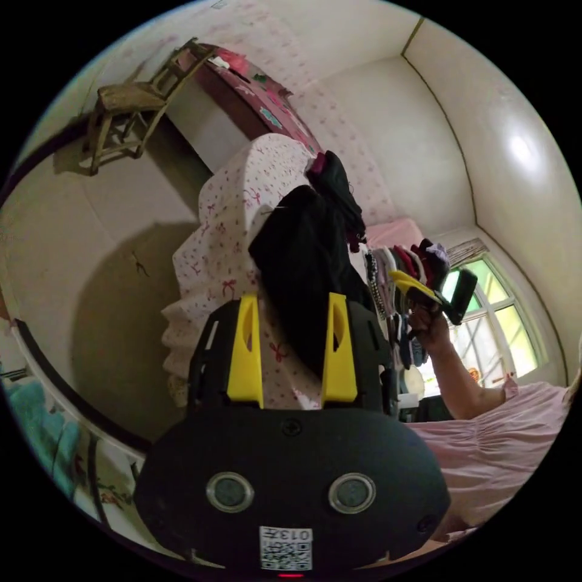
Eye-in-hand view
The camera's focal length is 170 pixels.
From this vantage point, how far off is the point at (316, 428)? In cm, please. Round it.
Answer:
around 5 cm
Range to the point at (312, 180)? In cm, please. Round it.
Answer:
around 49 cm
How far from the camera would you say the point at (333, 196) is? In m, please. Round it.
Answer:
around 0.53 m
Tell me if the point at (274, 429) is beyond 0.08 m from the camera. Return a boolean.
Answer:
false
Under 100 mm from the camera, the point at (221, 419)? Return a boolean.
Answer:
true
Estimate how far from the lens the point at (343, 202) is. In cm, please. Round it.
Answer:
around 57 cm
